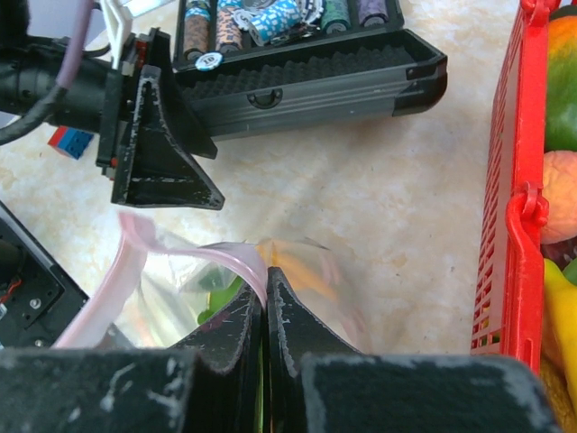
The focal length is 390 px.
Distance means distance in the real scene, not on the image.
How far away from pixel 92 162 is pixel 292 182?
0.324 m

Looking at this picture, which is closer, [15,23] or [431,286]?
[15,23]

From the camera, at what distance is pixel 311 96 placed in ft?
1.180

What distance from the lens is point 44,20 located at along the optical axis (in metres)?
0.686

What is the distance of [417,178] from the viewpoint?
1.609 feet

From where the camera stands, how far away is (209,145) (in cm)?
38.6

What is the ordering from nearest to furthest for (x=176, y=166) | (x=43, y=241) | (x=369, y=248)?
1. (x=176, y=166)
2. (x=369, y=248)
3. (x=43, y=241)

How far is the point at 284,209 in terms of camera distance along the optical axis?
50.7cm

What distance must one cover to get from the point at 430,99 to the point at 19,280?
1.853ft

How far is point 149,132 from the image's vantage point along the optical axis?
0.866 feet

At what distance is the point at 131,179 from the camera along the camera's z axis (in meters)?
0.279

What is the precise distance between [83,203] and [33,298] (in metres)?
0.148

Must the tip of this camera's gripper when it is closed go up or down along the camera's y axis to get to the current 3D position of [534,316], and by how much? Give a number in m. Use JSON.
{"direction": "down", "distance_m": 0.026}

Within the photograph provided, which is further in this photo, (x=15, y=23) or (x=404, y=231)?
(x=404, y=231)

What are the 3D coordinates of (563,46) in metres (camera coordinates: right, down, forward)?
(0.214, -0.132, 0.306)

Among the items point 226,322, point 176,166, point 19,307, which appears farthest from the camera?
point 19,307

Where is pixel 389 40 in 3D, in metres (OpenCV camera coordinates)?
(0.126, -0.221, 0.491)

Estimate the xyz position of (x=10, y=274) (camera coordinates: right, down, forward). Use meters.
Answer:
(-0.380, 0.080, 0.517)

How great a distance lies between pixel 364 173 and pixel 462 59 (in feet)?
0.731

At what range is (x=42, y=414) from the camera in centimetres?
2.9

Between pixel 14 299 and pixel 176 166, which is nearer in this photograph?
pixel 176 166

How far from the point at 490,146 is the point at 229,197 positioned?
331 millimetres

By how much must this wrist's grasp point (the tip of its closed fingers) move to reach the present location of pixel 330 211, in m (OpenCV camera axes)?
(0.061, -0.028, 0.346)

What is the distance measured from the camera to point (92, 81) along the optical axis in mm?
272

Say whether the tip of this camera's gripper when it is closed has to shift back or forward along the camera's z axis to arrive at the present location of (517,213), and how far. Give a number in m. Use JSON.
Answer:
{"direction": "forward", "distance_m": 0.062}

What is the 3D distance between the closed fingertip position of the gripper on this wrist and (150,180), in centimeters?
17.6

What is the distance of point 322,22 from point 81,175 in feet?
1.395
